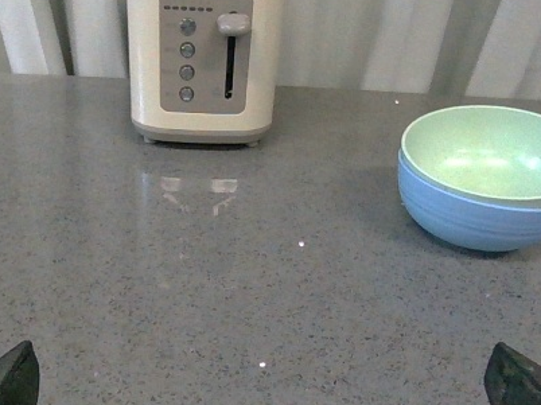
- gripper to the green bowl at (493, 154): go left or go right? Answer in JSON.
- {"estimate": "right"}
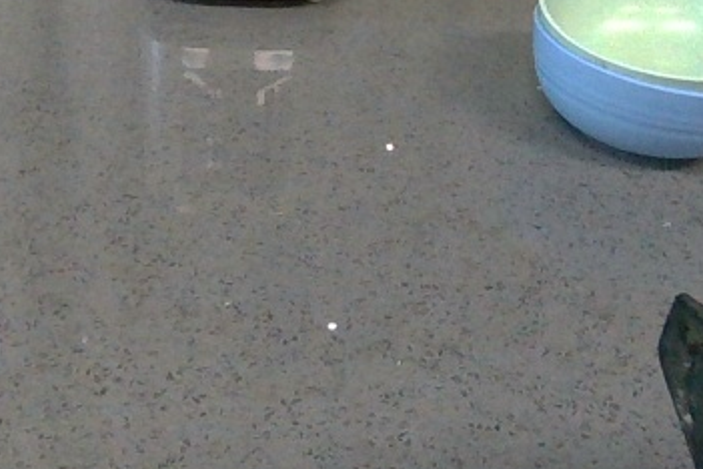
- gripper to the green bowl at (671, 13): go left or go right? Answer in JSON.
- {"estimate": "right"}
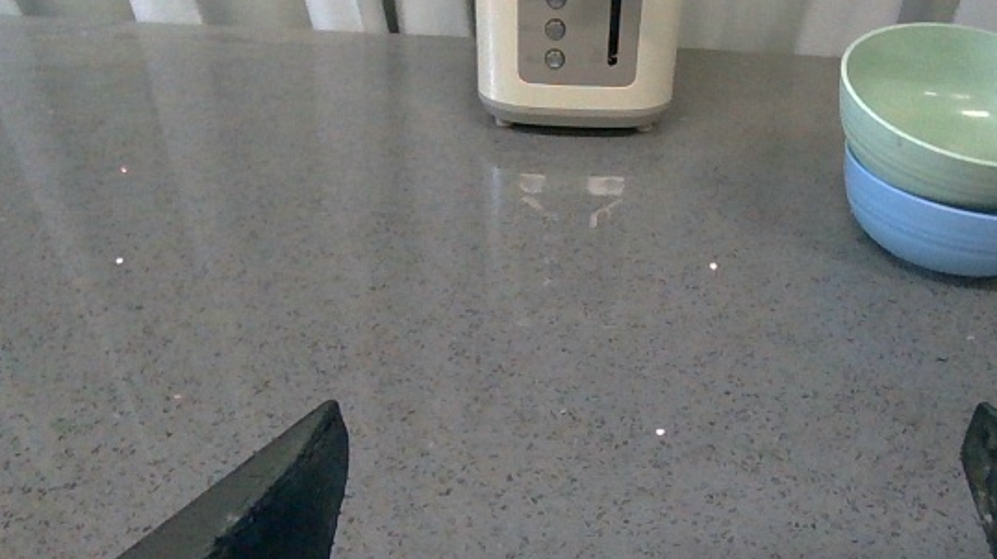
- gripper to the green bowl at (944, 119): go left or go right? Answer in JSON.
- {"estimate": "right"}
